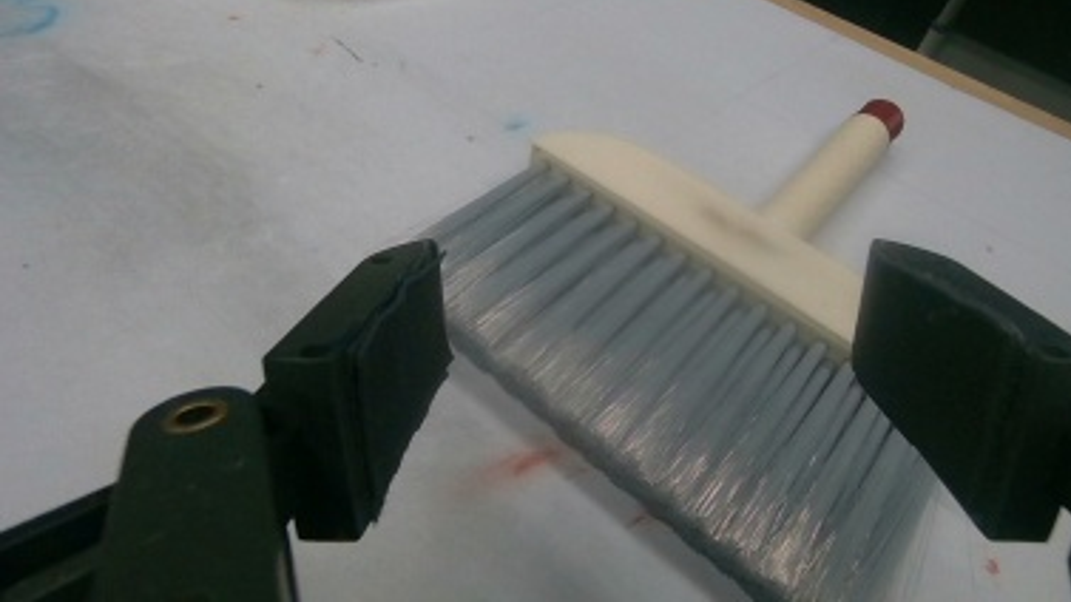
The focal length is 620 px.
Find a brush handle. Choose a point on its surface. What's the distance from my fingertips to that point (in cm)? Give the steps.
Where the fingertips would meet: at (650, 296), depth ≈ 11.2 cm
Brush handle: at (813, 194), depth ≈ 23.6 cm
Ahead = object depth - fingertip depth = 23.6 - 11.2 = 12.4 cm
Right of the fingertips ≈ 7.2 cm
Down from the fingertips ≈ -3.2 cm
Total distance = √(ahead² + right² + down²) = √(12.4² + 7.2² + (-3.2)²) = 14.7 cm
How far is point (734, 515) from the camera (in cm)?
13.9
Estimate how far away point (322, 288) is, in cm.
17.7
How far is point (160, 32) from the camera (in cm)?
25.1
